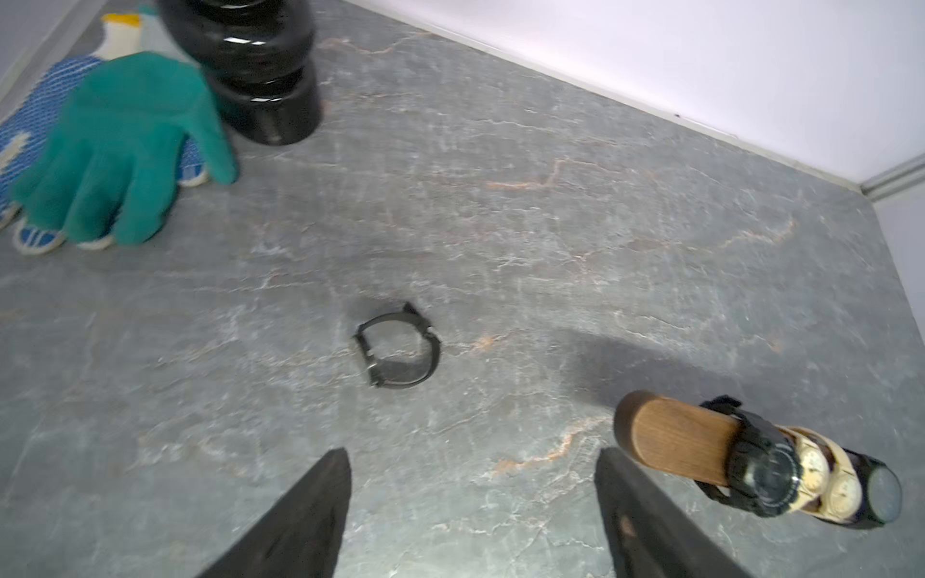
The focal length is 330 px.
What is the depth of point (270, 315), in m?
0.27
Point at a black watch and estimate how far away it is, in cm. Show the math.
Position in the image: (762, 462)
Edge pixels: (730, 505), (760, 417)
Apparent size = √((760 − 730)² + (505 − 417)²) = 93 px
Physical size ≈ 6.5 cm
Distance = focal length × physical size / apparent size = 330 × 6.5 / 93 = 23.1 cm
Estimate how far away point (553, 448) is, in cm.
29.4
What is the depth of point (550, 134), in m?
0.42
